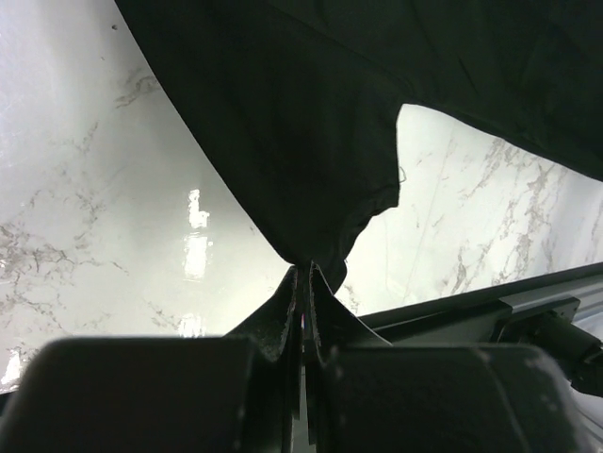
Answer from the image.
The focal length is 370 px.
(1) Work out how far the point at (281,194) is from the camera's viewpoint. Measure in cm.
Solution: 19.6 cm
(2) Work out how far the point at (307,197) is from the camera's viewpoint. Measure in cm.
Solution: 20.5 cm
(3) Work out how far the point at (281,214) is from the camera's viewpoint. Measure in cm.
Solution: 19.6 cm
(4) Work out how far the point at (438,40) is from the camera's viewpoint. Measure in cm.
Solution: 22.6 cm
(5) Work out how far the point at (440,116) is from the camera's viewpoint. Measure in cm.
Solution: 25.4 cm
